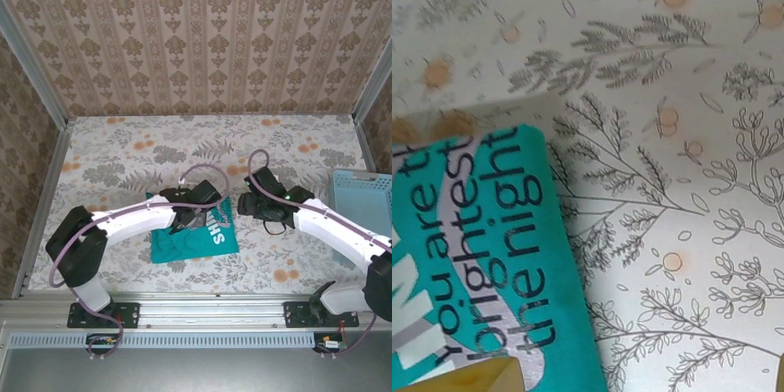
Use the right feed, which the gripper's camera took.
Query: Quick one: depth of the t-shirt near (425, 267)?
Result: 190 millimetres
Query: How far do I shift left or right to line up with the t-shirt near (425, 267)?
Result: left 99 millimetres
